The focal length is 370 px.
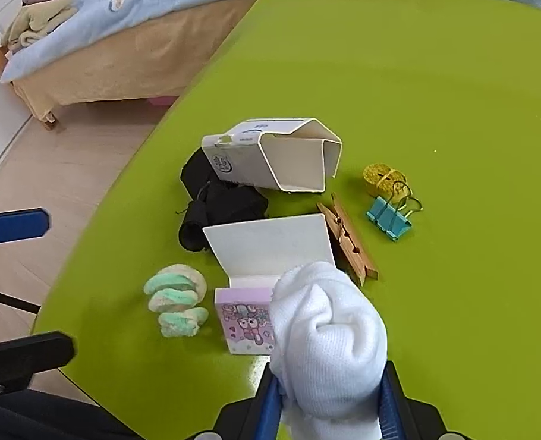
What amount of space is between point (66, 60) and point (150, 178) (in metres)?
0.941

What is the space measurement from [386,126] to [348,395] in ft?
0.717

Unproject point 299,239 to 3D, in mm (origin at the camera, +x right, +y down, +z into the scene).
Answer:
(14, 9, 177)

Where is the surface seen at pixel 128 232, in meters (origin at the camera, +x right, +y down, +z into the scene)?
(-0.116, 0.006, 0.284)

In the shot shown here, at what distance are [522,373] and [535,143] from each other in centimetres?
17.1

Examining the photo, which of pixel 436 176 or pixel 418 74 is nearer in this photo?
pixel 436 176

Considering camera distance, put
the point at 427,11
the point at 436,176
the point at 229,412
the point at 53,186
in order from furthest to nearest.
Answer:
the point at 53,186
the point at 427,11
the point at 436,176
the point at 229,412

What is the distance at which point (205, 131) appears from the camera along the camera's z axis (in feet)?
1.060

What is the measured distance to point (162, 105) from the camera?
1152mm

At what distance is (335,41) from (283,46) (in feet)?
0.189

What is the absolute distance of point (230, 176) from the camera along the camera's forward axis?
0.749ft

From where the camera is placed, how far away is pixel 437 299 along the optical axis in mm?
178

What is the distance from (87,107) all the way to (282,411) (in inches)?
65.29

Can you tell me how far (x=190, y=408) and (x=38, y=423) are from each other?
221mm

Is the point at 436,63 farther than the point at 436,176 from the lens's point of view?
Yes

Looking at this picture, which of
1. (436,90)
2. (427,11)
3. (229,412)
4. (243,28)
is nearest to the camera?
(229,412)

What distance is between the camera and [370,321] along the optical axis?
92 millimetres

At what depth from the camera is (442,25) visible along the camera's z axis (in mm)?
331

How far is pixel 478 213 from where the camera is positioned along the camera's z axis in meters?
0.199

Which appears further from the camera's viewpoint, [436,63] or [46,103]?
[46,103]

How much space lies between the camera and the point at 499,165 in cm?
21.4

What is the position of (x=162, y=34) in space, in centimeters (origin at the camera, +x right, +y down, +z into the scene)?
(-25.0, -41.7, 71.5)

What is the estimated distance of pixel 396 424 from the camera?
0.076 metres
